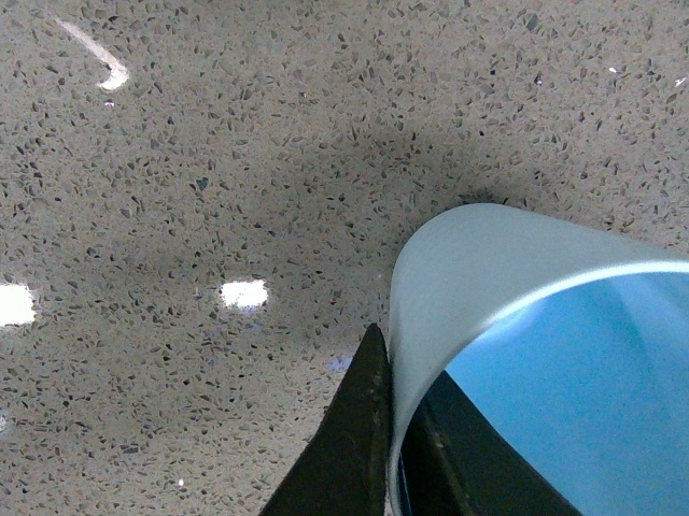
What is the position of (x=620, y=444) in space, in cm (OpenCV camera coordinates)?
(7.3, 4.7, 11.2)

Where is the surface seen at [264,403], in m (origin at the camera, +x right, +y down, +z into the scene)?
(-0.030, 0.052, 0.158)

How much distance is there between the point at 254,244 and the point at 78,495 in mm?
116

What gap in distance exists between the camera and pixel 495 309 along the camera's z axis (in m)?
0.066

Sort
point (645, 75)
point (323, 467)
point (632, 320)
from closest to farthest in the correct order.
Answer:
point (323, 467), point (632, 320), point (645, 75)

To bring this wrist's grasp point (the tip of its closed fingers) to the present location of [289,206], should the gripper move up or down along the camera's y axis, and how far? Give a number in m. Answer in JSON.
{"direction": "up", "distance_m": 0.038}

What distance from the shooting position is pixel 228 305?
149 mm

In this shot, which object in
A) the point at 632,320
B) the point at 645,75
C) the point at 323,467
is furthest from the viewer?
the point at 645,75

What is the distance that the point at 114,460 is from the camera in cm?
15.7

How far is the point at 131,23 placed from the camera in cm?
12.8

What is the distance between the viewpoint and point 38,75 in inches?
5.04

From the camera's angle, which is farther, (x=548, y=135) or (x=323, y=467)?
(x=548, y=135)

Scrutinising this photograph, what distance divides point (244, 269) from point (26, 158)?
0.075 m

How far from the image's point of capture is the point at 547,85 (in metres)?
0.143

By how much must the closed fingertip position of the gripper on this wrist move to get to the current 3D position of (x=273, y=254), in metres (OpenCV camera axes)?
(-0.034, -0.022, 0.045)

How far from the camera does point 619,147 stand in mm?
151

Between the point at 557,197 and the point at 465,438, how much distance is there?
0.115m

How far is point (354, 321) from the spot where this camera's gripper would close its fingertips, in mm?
54

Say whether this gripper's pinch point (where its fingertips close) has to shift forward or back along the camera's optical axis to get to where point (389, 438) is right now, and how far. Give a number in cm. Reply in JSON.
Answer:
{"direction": "back", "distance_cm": 3.0}

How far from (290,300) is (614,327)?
0.333ft

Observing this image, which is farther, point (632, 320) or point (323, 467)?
point (632, 320)

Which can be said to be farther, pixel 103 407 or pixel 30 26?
pixel 103 407

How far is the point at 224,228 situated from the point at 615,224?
140 millimetres

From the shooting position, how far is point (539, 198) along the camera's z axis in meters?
0.151

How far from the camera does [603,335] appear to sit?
0.127 meters

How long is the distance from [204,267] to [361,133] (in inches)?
2.71

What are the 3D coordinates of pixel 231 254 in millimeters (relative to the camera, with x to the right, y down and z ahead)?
(-38, -3, 145)
